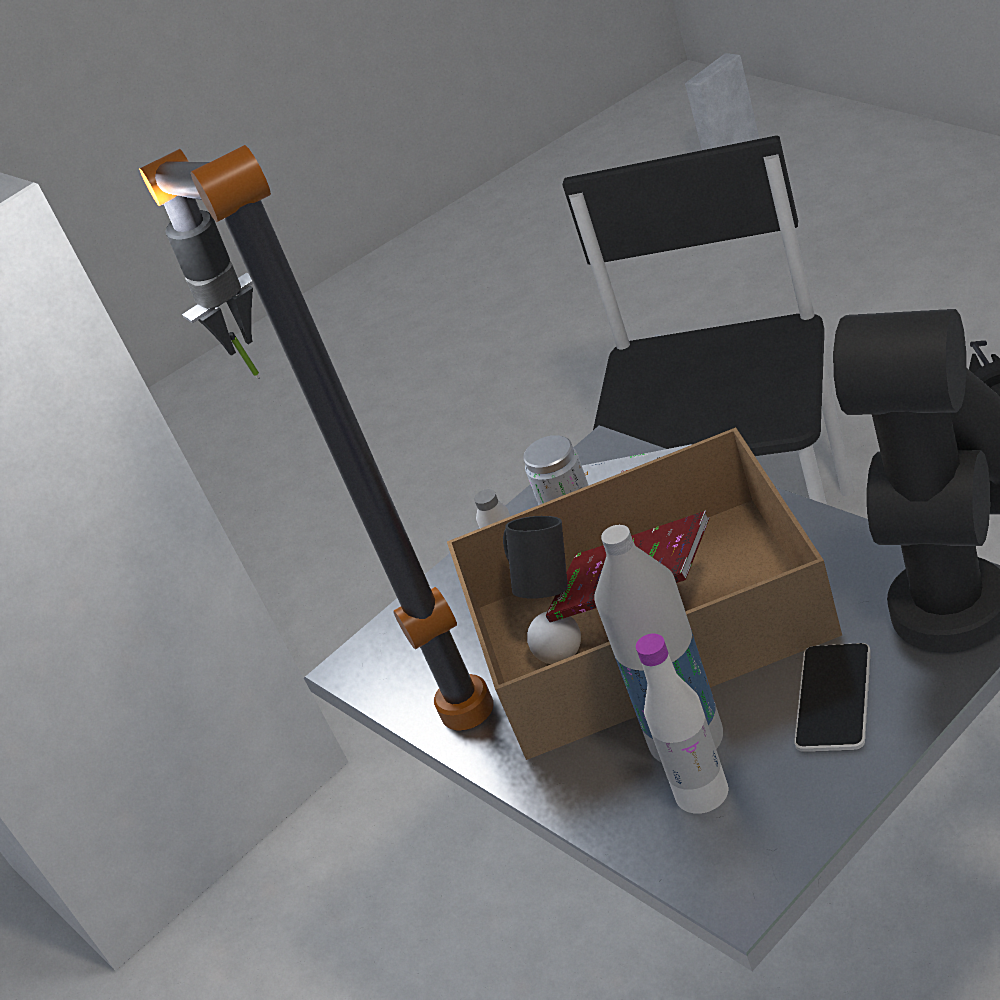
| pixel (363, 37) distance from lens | 4.7 metres |
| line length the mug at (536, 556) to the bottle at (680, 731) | 0.4 metres |
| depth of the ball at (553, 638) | 1.9 metres |
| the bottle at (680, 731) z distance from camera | 1.6 metres |
